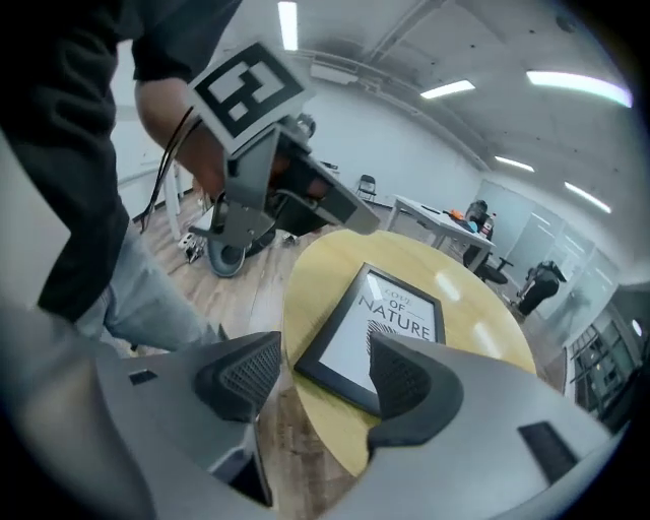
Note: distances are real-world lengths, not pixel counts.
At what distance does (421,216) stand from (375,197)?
373.5 cm

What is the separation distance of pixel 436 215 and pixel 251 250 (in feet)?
4.97

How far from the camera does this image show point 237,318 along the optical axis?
84.2 centimetres

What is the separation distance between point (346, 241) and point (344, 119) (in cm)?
429.8

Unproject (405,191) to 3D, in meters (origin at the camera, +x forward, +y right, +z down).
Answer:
(4.133, 2.522, -2.013)

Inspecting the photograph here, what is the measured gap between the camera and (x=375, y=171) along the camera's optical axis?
380.0cm

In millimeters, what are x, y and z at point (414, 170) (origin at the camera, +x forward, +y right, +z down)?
(3759, 2703, -2570)

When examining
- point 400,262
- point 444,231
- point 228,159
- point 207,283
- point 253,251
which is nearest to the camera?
point 228,159

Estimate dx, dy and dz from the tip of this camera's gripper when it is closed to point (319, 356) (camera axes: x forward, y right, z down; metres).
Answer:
(0.020, 0.004, 0.038)

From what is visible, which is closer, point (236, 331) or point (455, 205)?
point (236, 331)

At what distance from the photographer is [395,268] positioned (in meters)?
0.31

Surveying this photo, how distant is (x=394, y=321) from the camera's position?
0.18 metres

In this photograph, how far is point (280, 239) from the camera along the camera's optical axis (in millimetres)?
1667

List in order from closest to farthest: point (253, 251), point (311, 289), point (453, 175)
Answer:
1. point (311, 289)
2. point (253, 251)
3. point (453, 175)

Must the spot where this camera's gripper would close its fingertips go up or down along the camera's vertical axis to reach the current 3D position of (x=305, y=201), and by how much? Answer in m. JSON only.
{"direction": "up", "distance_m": 0.102}

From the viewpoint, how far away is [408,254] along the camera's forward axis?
38.5 cm

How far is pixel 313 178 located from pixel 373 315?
0.17 m

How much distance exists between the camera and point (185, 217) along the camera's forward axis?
1713mm

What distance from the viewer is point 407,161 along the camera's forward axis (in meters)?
3.63

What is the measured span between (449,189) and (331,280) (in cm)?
614.7

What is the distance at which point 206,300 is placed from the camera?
2.860 feet

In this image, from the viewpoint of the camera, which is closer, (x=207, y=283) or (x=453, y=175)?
(x=207, y=283)

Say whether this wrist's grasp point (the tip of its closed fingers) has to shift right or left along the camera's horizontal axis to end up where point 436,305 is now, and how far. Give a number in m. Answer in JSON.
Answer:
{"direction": "right", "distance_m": 0.195}

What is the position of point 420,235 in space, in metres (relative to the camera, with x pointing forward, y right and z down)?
(3.122, 2.227, -0.509)

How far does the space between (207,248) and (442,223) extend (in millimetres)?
1631

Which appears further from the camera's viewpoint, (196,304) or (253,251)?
(253,251)

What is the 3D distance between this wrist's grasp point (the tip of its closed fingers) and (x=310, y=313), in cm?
7.1
